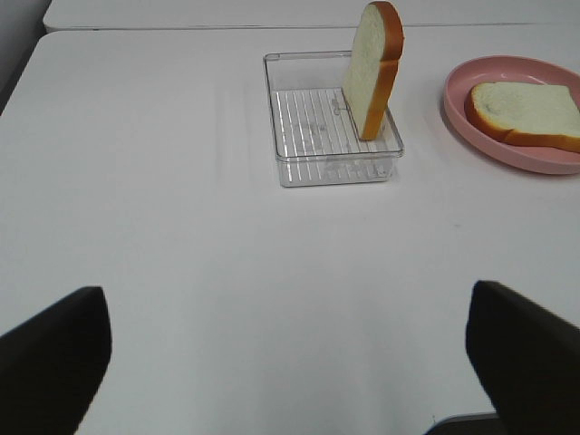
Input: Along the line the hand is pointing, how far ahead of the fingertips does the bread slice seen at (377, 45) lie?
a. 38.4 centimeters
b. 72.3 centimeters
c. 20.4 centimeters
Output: a. 38.4 centimeters
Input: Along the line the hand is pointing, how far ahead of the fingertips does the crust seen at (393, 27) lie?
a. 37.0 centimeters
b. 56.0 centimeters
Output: a. 37.0 centimeters
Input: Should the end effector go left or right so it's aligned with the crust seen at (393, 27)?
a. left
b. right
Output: b. right
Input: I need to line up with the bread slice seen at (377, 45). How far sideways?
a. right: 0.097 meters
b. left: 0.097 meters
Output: a. right: 0.097 meters
